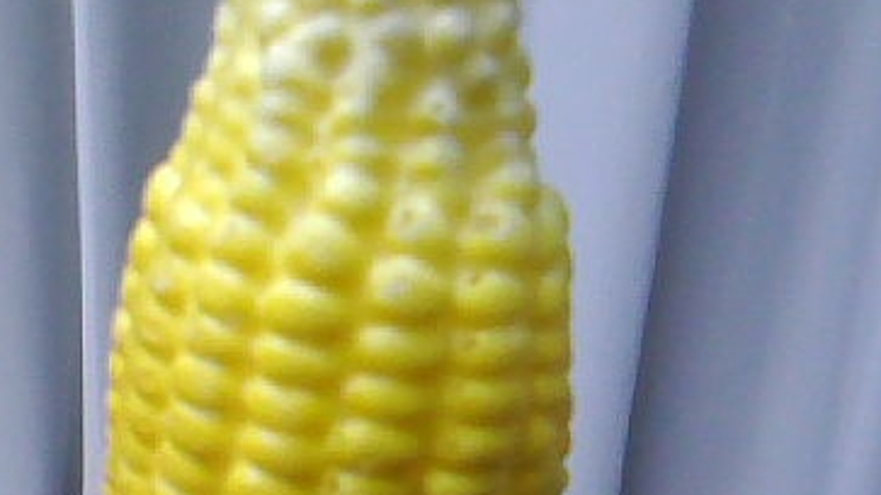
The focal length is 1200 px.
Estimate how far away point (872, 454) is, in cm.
53.9
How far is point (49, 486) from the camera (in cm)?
77.6
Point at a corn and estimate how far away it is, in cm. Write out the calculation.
Pixel: (338, 362)
Endpoints: (116, 345), (566, 378)
Size in pixels = sqrt((566 - 116)^2 + (378 - 345)^2) = 451 px
Physical size: about 3.7 cm
Depth = focal length * physical size / size in pixels = 1200 * 3.7 / 451 = 9.8 cm
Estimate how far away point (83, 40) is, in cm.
61.0
